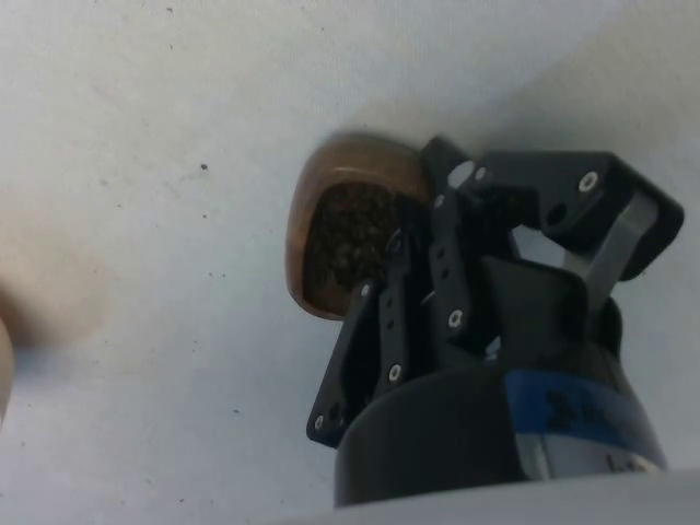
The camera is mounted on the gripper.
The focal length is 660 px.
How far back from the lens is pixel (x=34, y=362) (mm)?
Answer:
397 millimetres, roughly.
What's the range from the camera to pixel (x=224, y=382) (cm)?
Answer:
Depth: 39.0 centimetres.
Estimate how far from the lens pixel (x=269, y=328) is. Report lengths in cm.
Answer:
It's 35.0 centimetres away.
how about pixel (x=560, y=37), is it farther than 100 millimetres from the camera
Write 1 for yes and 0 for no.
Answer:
1
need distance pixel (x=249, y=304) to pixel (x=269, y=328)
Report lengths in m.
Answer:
About 0.020 metres.
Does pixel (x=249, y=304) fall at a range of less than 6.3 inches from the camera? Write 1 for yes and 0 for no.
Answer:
0
